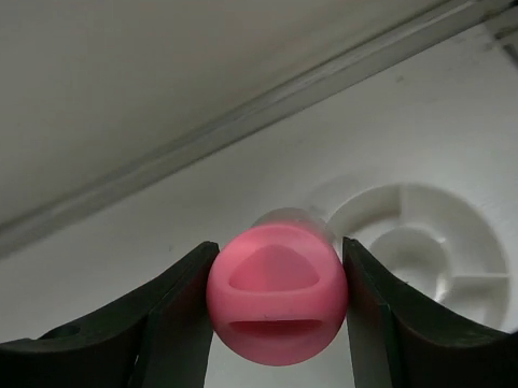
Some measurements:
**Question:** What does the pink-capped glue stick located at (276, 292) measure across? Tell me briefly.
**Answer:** The pink-capped glue stick located at (276, 292) is approximately 3.9 centimeters in width.

